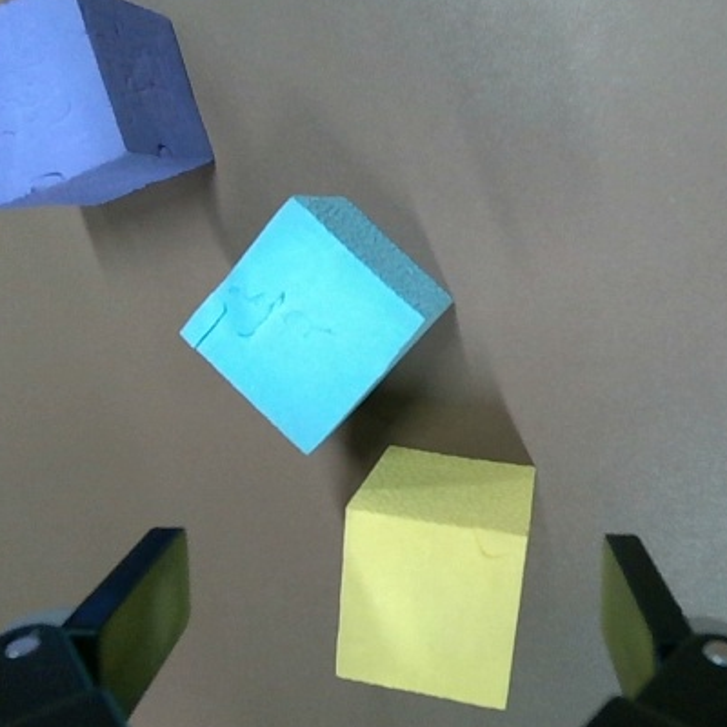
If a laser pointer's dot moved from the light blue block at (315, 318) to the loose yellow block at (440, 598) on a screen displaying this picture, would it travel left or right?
right
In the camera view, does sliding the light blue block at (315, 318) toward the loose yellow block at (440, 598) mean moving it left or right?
right
